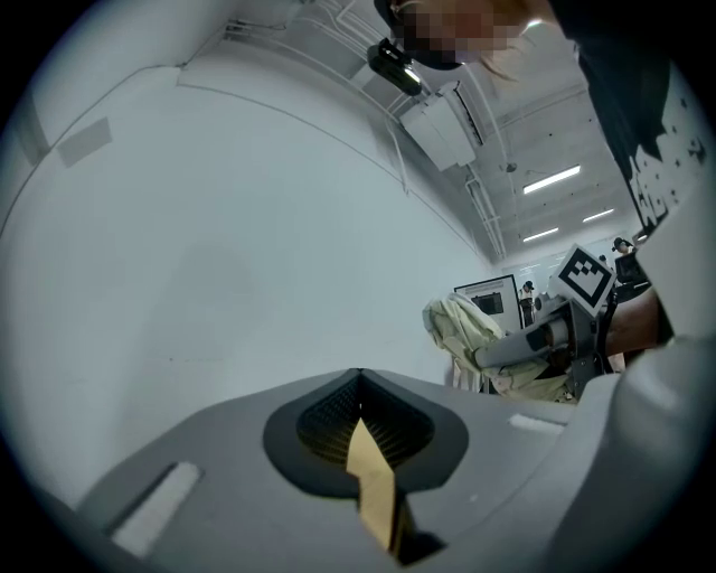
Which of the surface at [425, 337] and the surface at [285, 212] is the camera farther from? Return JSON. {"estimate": "surface at [425, 337]"}
